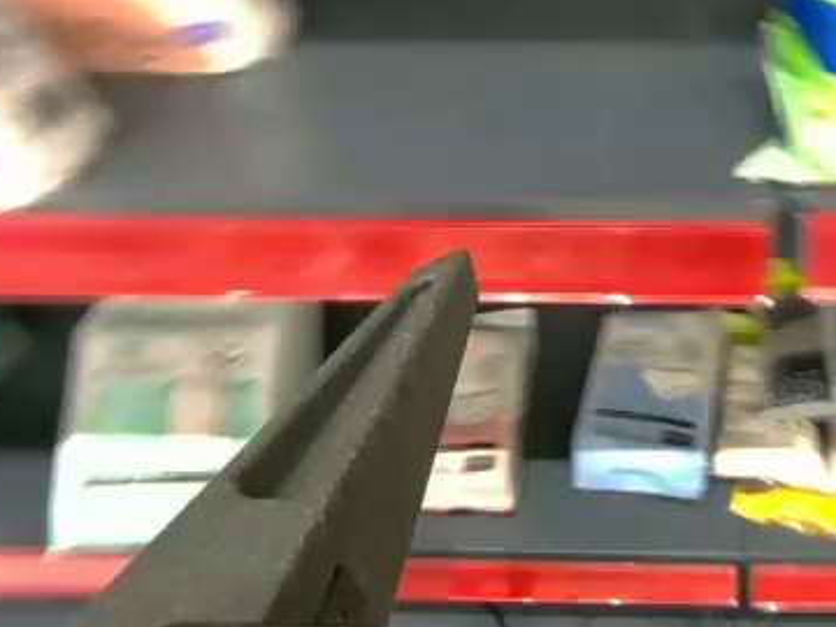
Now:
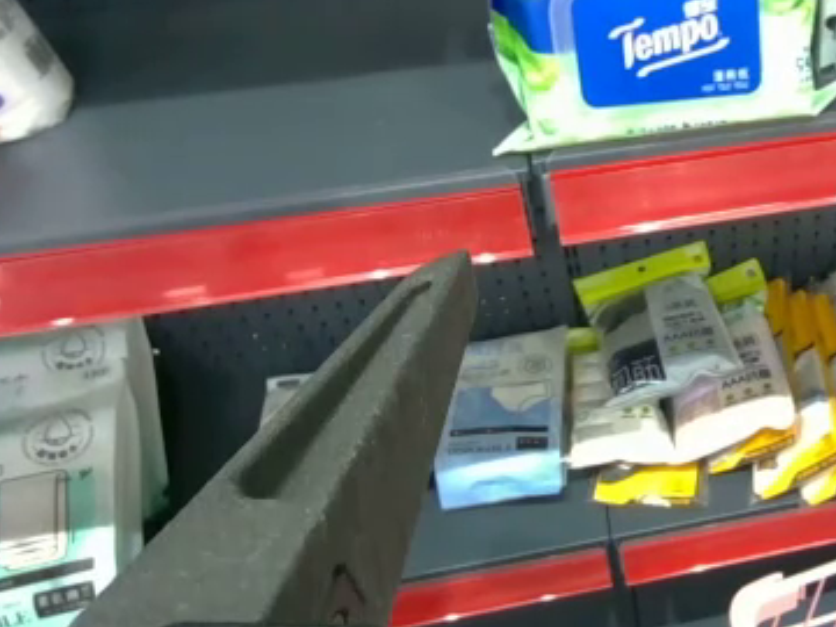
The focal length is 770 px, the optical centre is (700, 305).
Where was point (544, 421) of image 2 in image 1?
[692, 417]
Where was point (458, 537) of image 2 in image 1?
[587, 521]
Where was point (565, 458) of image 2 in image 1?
[708, 462]
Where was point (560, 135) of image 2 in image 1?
[826, 172]
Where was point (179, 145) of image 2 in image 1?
[391, 105]
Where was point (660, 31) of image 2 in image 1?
out of view
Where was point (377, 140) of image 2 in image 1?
[604, 134]
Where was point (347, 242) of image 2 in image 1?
[561, 257]
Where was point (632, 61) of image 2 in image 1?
out of view
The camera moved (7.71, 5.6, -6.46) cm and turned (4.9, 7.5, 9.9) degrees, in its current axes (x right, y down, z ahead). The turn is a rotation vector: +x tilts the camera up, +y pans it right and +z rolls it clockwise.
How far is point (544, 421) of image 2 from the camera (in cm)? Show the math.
Match in image 1: (692, 417)
Lens distortion: small
Corrected for the turn = (692, 417) rotated by (-4.9, -7.5, -9.9) degrees = (616, 495)
Parallax in y = 495 − 421 = 74 px
Pixels from centre = 495 − 305 = 190 px
Depth = (focal length × move down − pixels from centre × move ahead) / parallax = (770 × 5.6 − 190 × (-6.46)) / 74 = (4312 − (-1227.4)) / 74 = 5539.4 / 74 = 74.9 cm
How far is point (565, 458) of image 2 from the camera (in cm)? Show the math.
Match in image 1: (708, 462)
Lens distortion: small
Corrected for the turn = (708, 462) rotated by (-4.9, -7.5, -9.9) degrees = (640, 538)
Parallax in y = 538 − 458 = 80 px
Pixels from centre = 538 − 305 = 233 px
Depth = (focal length × move down − pixels from centre × move ahead) / parallax = (770 × 5.6 − 233 × (-6.46)) / 80 = (4312 − (-1505.18)) / 80 = 5817.18 / 80 = 72.7 cm
